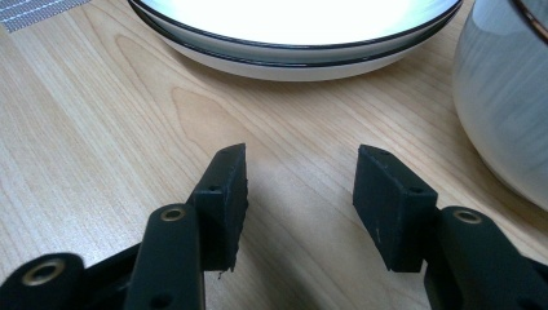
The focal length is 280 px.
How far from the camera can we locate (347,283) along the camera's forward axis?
0.312ft

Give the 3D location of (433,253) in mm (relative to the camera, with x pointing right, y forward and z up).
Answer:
(38, 66, -24)

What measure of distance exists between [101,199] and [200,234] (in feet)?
0.21

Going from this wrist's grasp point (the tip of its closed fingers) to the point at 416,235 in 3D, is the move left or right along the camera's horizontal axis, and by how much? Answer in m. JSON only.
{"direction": "right", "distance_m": 0.027}

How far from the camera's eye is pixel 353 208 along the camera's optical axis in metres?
0.11

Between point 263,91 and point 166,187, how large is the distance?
0.215 ft

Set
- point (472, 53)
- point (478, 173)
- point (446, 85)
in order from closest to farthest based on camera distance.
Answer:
1. point (472, 53)
2. point (478, 173)
3. point (446, 85)

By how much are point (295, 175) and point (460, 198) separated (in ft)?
0.22

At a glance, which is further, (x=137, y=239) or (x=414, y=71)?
(x=414, y=71)

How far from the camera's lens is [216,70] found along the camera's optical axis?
0.15m

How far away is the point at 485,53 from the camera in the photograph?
0.08 m

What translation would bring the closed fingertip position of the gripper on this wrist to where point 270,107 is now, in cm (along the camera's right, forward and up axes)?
(-1.0, 2.3, 2.9)

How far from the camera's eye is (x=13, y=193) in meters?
0.11

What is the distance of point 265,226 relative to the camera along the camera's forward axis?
0.10 m

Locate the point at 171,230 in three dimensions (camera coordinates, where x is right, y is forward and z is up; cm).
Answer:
(-2.2, 6.0, -1.6)

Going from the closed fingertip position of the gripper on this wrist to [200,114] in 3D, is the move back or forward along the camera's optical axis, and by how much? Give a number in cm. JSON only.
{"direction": "forward", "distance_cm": 2.1}

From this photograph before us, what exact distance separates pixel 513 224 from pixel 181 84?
156 mm

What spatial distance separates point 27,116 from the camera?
133 mm

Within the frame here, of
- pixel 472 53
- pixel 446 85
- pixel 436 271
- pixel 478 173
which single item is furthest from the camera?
pixel 446 85

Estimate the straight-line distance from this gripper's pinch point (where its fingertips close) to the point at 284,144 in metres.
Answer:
0.02

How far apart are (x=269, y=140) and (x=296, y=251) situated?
0.05 metres

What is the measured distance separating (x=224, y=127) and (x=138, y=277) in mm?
87

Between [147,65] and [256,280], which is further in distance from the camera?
[147,65]

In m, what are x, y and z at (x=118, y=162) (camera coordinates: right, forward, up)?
(-0.067, 0.120, -0.003)

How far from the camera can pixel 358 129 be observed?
129mm

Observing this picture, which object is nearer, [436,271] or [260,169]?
[436,271]

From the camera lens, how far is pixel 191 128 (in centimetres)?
12.9
